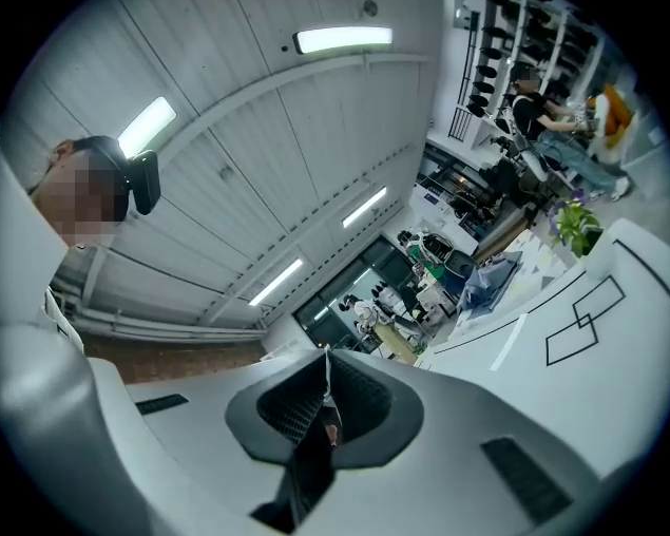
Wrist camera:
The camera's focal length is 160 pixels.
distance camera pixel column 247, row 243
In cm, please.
Roughly 213.8cm from the viewpoint.
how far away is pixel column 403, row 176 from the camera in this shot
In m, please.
Maybe 3.493m.
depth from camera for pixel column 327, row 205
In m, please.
Roughly 2.683m.
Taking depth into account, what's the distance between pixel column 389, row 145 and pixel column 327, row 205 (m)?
Estimated: 1.770m.
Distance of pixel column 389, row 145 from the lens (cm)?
Estimated at 258.8cm.
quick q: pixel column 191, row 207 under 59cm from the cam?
no
